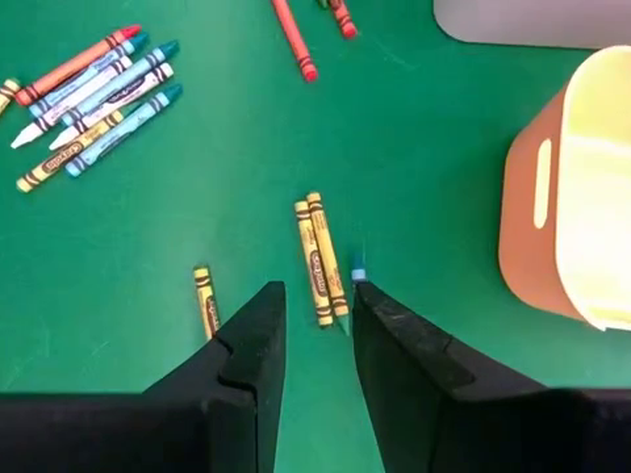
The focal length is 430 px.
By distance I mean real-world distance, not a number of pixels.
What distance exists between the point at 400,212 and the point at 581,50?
180 mm

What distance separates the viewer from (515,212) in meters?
0.257

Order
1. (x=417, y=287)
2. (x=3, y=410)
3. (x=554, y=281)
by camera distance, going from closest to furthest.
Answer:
(x=3, y=410), (x=554, y=281), (x=417, y=287)

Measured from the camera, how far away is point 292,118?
28.3 centimetres

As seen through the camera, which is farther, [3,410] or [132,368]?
[132,368]

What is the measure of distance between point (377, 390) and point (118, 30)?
29.1cm

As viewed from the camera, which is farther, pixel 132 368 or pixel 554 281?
pixel 132 368

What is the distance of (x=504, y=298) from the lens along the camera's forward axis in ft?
0.921

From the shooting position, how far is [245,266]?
26.5cm

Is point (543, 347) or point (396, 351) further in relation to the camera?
point (543, 347)

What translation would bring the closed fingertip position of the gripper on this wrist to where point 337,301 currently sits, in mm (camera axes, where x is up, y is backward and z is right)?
(-21, -153, 10)

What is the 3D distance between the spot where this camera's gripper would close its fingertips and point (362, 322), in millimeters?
16

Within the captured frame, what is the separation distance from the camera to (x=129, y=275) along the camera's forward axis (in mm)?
256

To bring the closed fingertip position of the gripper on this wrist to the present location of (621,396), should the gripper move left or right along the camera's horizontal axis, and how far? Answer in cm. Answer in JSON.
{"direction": "right", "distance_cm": 2.3}

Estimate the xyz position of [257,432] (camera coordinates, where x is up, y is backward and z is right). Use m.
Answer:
(-0.030, -0.063, -0.009)

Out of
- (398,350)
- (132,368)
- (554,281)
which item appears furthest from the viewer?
(132,368)

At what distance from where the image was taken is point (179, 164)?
27.0 cm

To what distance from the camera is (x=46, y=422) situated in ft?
0.112

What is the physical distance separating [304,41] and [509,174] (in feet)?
0.529

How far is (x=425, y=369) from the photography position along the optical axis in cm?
6.6

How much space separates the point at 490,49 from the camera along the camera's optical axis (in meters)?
0.307

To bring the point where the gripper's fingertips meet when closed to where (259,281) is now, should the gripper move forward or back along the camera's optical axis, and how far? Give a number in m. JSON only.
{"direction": "forward", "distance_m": 0.155}

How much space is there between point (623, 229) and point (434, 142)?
13.6 centimetres

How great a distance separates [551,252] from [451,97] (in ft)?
0.449

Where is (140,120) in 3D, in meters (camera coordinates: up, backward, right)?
(0.075, -0.266, -0.113)

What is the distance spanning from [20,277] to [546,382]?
33.3 cm

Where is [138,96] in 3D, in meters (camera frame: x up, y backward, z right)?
(0.092, -0.271, -0.116)
